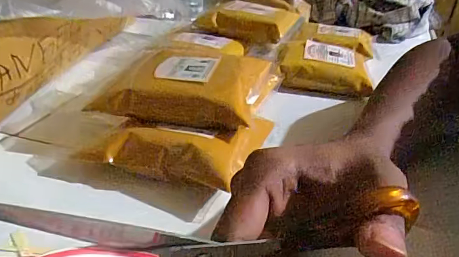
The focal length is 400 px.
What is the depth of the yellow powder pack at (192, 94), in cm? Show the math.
Opposite edges: (85, 109), (277, 77)
Actual span ~ 16.4 cm
Apparent span = sqrt((277 - 85)**2 + (109 - 77)**2) = 195 px
Distance = focal length * actual span / apparent span = 400 * 16.4 / 195 = 33.6 cm
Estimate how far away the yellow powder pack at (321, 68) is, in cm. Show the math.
Opposite edges: (279, 65), (370, 78)
Actual span ~ 11.5 cm
Apparent span = sqrt((370 - 279)**2 + (78 - 65)**2) = 92 px
Distance = focal length * actual span / apparent span = 400 * 11.5 / 92 = 50.0 cm
